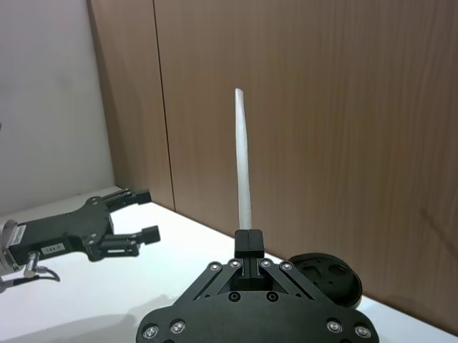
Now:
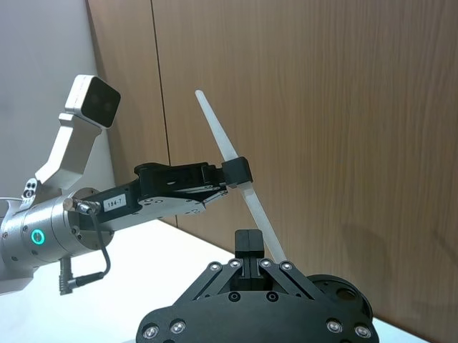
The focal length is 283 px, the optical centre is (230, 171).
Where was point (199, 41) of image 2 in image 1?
[199, 25]
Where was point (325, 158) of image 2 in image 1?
[321, 142]
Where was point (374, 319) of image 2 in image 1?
[363, 297]
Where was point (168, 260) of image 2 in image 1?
[166, 242]
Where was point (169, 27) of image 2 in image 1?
[170, 11]
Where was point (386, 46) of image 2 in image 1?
[382, 30]
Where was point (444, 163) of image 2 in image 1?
[435, 145]
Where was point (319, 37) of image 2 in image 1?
[318, 22]
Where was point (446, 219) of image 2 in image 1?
[435, 199]
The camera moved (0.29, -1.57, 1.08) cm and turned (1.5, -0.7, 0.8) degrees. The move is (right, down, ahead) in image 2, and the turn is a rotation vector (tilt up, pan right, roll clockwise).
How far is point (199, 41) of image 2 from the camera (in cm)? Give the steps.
Same point in image 1: (199, 25)
Lens distortion: small
With the camera's turn undone = (199, 25) rotated by (-1.5, 0.7, -0.8) degrees = (201, 35)
Shift in y = 35 - 41 = -6 px, too small to triangulate
Depth by eye: about 52.2 cm
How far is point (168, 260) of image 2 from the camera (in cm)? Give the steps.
Same point in image 1: (166, 242)
Lens distortion: small
With the camera's turn undone = (166, 242) rotated by (-1.5, 0.7, -0.8) degrees = (170, 251)
Shift in y = 251 - 260 = -9 px, too small to triangulate
Depth by eye: about 59.1 cm
